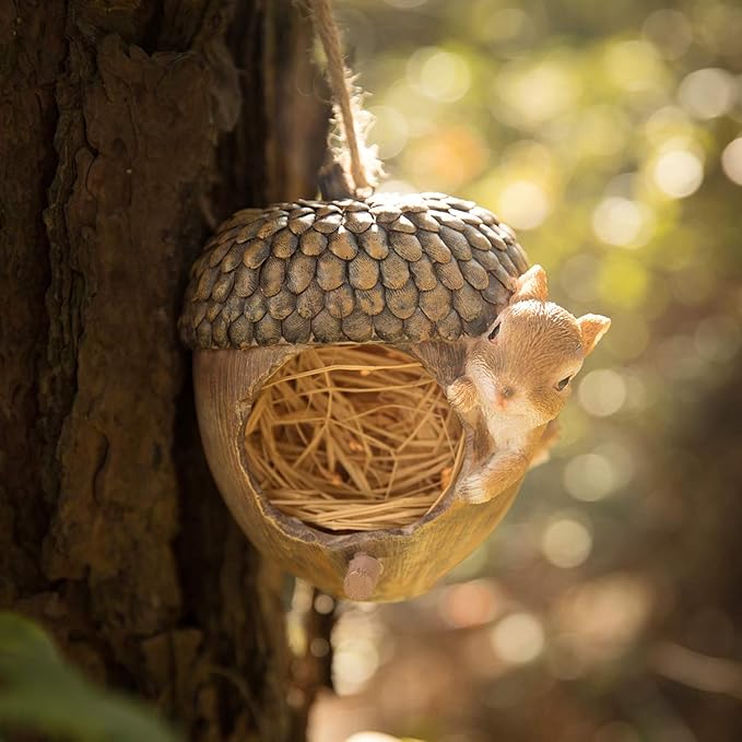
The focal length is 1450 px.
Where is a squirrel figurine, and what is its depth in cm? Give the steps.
Pixel: (520, 381)
Opposite edges: (477, 502), (544, 272)
Apparent size = sqrt((544 - 477)^2 + (502 - 272)^2) = 240 px
Physical size: about 10.5 cm
Depth = focal length * physical size / apparent size = 1450 * 10.5 / 240 = 63.4 cm
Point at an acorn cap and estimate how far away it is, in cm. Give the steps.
Pixel: (350, 272)
Opposite edges: (186, 295), (523, 256)
Apparent size = sqrt((523 - 186)^2 + (295 - 256)^2) = 339 px
Physical size: about 15.3 cm
Depth = focal length * physical size / apparent size = 1450 * 15.3 / 339 = 65.4 cm
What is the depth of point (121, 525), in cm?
72.5
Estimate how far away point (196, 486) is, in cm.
75.9
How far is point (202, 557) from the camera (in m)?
0.770
